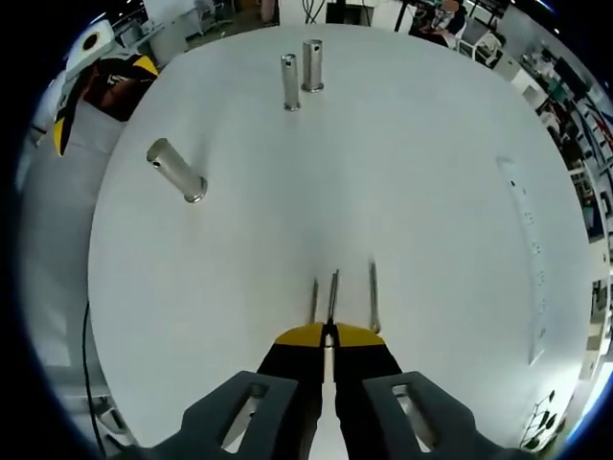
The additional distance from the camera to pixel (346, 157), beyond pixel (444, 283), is three centimetres.
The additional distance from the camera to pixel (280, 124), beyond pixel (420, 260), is three centimetres.
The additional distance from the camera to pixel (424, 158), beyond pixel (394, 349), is four centimetres.
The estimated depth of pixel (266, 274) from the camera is fourteen centimetres.
